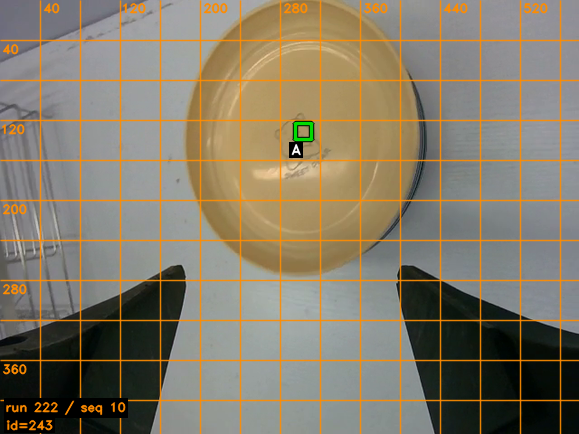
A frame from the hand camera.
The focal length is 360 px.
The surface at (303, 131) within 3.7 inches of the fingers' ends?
no
